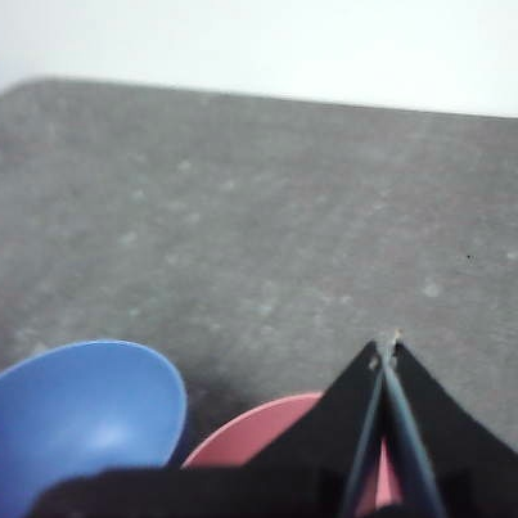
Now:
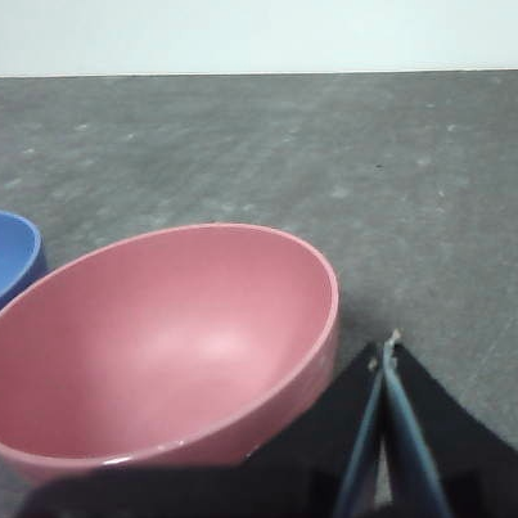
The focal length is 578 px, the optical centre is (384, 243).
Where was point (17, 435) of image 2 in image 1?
out of view
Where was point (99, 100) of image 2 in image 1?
[197, 129]
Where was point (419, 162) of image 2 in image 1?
[509, 256]
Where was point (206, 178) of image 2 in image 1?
[305, 252]
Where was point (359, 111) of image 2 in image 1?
[448, 172]
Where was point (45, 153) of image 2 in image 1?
[154, 200]
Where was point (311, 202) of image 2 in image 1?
[405, 299]
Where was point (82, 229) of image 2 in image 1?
[197, 309]
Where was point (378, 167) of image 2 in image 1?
[469, 258]
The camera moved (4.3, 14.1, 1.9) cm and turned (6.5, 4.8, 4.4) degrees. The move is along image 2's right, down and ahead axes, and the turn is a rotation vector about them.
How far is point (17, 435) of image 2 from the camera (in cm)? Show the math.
In image 1: out of view, so can't triangulate
Depth ~ 22.9 cm
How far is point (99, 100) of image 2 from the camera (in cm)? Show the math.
In image 1: (197, 129)
Lens distortion: small
Without the rotation = (197, 129) rotated by (-6.5, -4.8, -4.4) degrees = (139, 210)
Shift in y = 210 - 100 = 110 px
Pixels from centre = 210 - 243 = -33 px
Depth = (focal length * move down - pixels from centre * move ahead) / shift = (578 * 14.1 - (-33) * 1.9) / 110 = (8149.8 - (-62.7)) / 110 = 8212.5 / 110 = 74.7 cm
